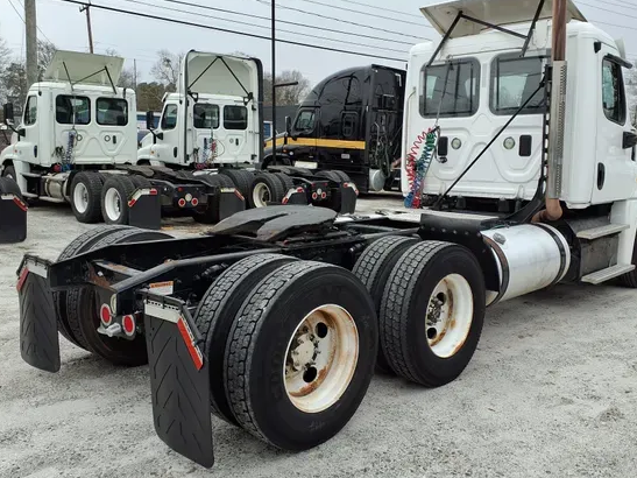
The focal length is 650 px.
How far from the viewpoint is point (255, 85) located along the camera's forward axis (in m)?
14.6

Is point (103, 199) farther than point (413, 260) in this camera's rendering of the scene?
Yes

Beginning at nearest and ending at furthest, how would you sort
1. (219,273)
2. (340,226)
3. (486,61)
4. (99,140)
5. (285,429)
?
(285,429), (219,273), (340,226), (486,61), (99,140)

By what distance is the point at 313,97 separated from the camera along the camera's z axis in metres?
18.4

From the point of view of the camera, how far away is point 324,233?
4.40m

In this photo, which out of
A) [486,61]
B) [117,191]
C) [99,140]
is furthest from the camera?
[99,140]

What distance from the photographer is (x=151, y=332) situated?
2975 millimetres

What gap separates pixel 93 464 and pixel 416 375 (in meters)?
1.87

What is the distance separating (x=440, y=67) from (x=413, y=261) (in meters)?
2.98

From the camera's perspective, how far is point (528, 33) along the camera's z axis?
5753mm

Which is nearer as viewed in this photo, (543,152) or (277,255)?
(277,255)

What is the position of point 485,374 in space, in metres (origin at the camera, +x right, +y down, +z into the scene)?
(1.14, 0.92, 4.42)

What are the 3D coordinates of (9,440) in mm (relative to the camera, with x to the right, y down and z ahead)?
(-1577, 1026, 3399)

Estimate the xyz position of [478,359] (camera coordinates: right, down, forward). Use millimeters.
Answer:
(1168, 881, 4743)

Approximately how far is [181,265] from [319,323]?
80cm

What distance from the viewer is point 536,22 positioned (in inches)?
226

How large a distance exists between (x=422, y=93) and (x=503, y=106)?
2.91 ft

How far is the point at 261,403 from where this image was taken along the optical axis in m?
2.98

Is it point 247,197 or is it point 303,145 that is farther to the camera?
point 303,145

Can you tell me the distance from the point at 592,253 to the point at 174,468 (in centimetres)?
447

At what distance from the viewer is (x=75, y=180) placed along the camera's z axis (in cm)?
1242

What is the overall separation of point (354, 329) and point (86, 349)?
6.21 feet

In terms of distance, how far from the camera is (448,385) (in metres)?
4.21
